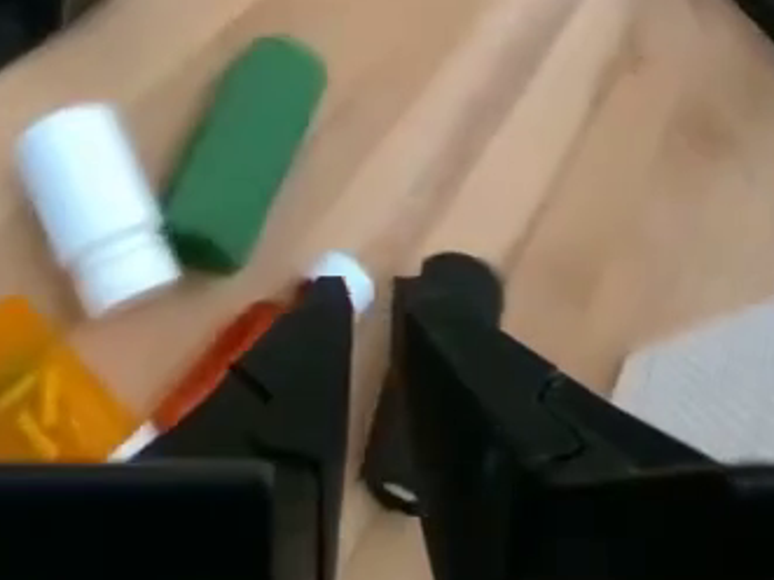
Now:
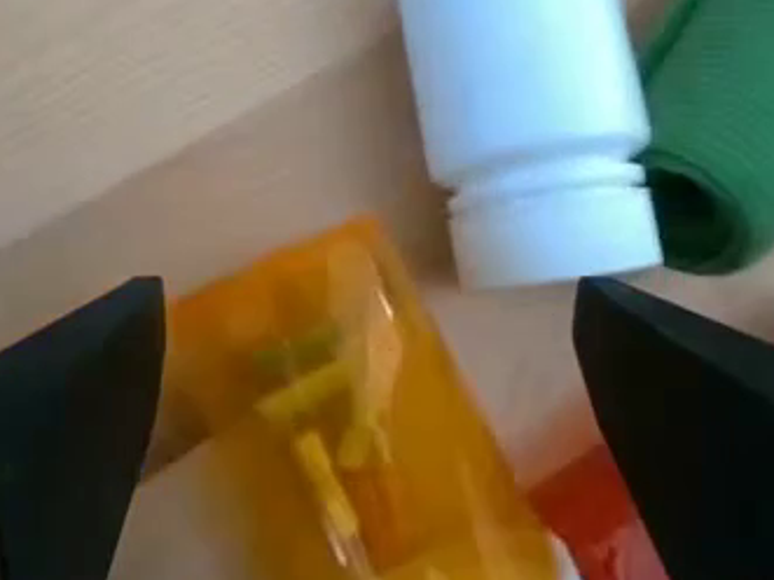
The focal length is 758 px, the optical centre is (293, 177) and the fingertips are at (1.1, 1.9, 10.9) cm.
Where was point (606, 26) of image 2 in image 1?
[125, 173]
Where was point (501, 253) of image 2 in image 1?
[96, 295]
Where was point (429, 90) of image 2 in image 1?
[46, 224]
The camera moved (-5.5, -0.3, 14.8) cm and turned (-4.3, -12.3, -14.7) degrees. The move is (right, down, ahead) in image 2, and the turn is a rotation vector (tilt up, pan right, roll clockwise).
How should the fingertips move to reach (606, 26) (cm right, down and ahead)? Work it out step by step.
In image 1: (125, 173)
Lens distortion: small
With the camera's turn undone = (125, 173) rotated by (4.3, 12.3, 14.7) degrees = (302, 96)
Parallax in x = 302 - 606 = -304 px
Pixels from centre = 302 - 293 = 9 px
Depth = (focal length * move right - pixels from centre * move ahead) / parallax = (758 * (-5.5) - 9 * 14.8) / (-304) = (-4169 - 133.2) / (-304) = -4302.2 / (-304) = 14.2 cm
Right of the camera = (x - centre x) * depth / focal length = (606 - 293) * 14.2 / 758 = 5.9 cm
Down from the camera = (y - centre y) * depth / focal length = (26 - 177) * 14.2 / 758 = -2.8 cm
From the fingertips = (right, down, depth) - fingertips = (5.9, -2.8, 14.2) - (1.1, 1.9, 10.9) = (4.8, -4.7, 3.3) cm
Between the fingers? no
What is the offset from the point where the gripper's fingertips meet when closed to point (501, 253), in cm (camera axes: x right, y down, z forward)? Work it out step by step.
In image 1: (96, 295)
Lens distortion: small
With the camera's turn undone = (96, 295) rotated by (4.3, 12.3, 14.7) degrees = (247, 203)
Parallax in x = 247 - 501 = -254 px
Pixels from centre = 247 - 293 = -46 px
Depth = (focal length * move right - pixels from centre * move ahead) / parallax = (758 * (-5.5) - (-46) * 14.8) / (-254) = (-4169 - (-680.8)) / (-254) = -3488.2 / (-254) = 13.7 cm
Right of the camera = (x - centre x) * depth / focal length = (501 - 293) * 13.7 / 758 = 3.8 cm
Down from the camera = (y - centre y) * depth / focal length = (253 - 177) * 13.7 / 758 = 1.4 cm
From the fingertips = (right, down, depth) - fingertips = (3.8, 1.4, 13.7) - (1.1, 1.9, 10.9) = (2.7, -0.5, 2.8) cm
Between the fingers? no
